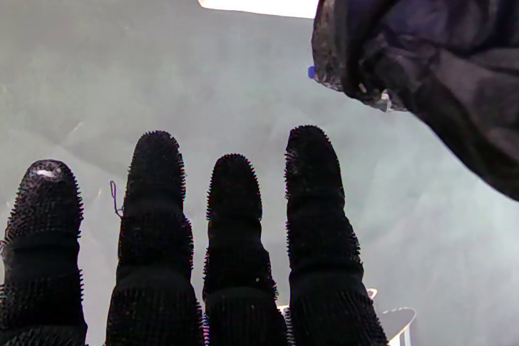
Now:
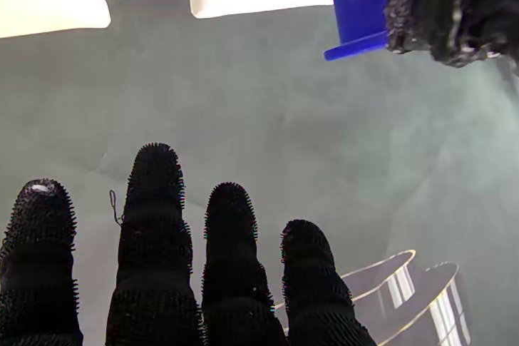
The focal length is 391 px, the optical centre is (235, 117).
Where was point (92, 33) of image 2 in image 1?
out of view
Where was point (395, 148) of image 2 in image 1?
[377, 182]
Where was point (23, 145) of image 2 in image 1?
out of view
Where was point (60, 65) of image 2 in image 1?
[46, 25]
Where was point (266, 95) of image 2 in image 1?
[258, 102]
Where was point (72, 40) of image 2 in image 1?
[64, 1]
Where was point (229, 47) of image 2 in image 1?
[230, 44]
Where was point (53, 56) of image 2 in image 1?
[39, 14]
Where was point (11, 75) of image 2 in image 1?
out of view
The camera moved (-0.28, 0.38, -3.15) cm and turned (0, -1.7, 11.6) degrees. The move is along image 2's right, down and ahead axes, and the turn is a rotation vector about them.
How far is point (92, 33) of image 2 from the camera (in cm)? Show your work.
In image 1: out of view, so can't triangulate
Depth ≈ 48.6 cm
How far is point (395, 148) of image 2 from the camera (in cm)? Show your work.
In image 1: (377, 182)
Lens distortion: small
Without the rotation = (377, 182) rotated by (0, 1.7, -11.6) degrees = (401, 151)
Disparity in x = 401 − 395 = 6 px, too small to triangulate
Depth ≈ 69.6 cm
